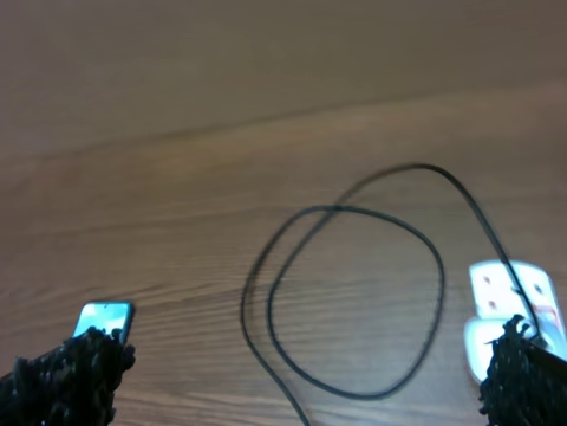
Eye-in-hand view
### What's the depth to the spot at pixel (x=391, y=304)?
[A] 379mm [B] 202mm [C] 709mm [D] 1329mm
[A] 379mm

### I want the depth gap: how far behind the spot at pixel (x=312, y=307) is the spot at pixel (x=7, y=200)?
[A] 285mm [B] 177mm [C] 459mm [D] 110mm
[A] 285mm

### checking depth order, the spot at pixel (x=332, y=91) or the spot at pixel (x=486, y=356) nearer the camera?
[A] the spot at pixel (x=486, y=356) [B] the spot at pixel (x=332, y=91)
[A] the spot at pixel (x=486, y=356)

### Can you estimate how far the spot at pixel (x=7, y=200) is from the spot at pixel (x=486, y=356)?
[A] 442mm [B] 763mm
[B] 763mm

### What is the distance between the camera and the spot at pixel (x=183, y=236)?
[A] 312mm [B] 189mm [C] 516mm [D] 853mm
[C] 516mm

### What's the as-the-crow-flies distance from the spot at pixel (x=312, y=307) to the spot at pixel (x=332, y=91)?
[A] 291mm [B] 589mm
[A] 291mm

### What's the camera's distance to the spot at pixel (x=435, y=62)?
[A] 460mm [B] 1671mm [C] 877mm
[A] 460mm

